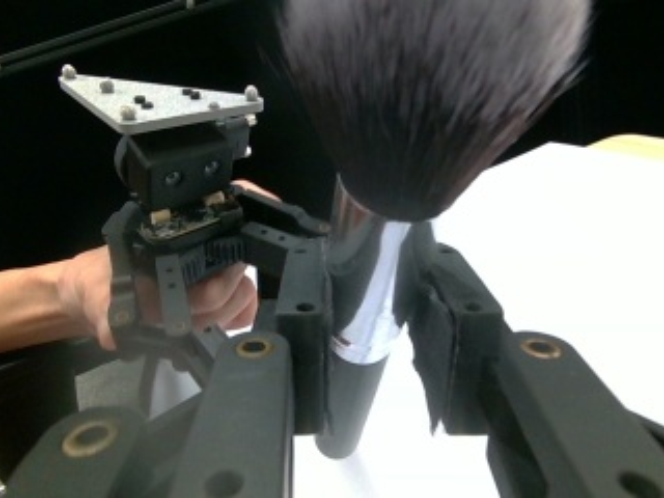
Question: Compare the depth of pixel (480, 252) and the silver ferrule at (368, 299); which is closer to the camera?
Answer: The silver ferrule at (368, 299)

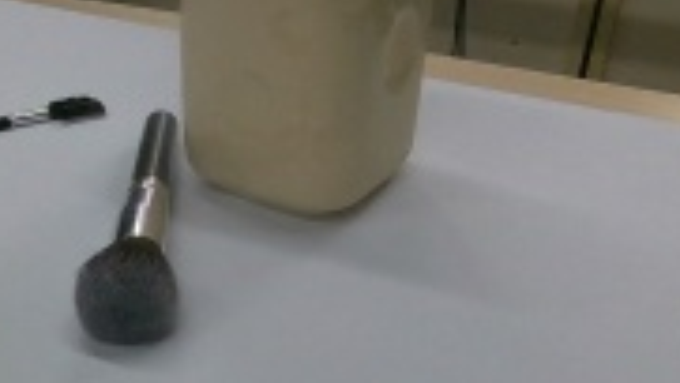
Question: Compare the depth of pixel (633, 148) and pixel (227, 155); which is closer to the camera?
Answer: Pixel (227, 155)

